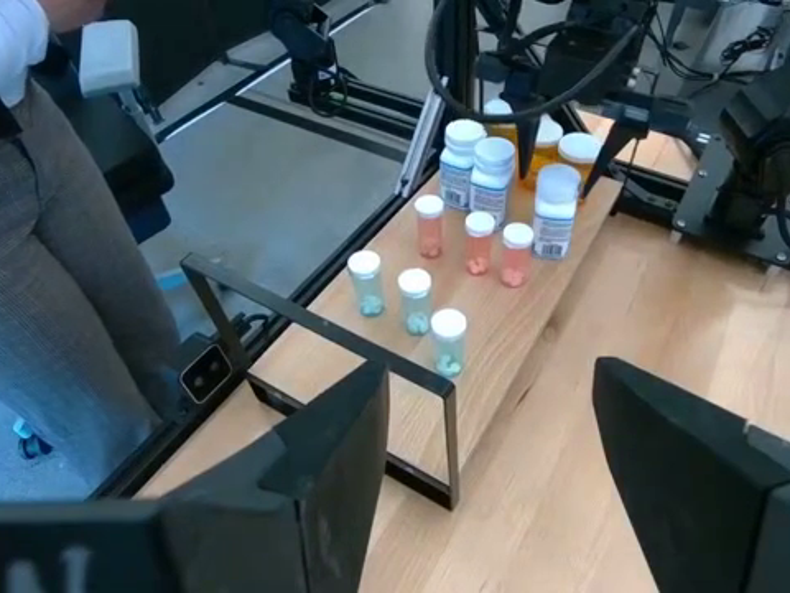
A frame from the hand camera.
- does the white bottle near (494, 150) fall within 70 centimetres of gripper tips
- yes
